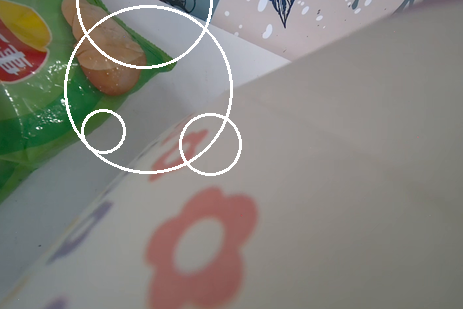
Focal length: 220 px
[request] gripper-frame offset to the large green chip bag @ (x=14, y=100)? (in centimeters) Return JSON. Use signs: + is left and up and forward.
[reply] {"left_cm": 15.5, "up_cm": 5.5, "forward_cm": 9.4}
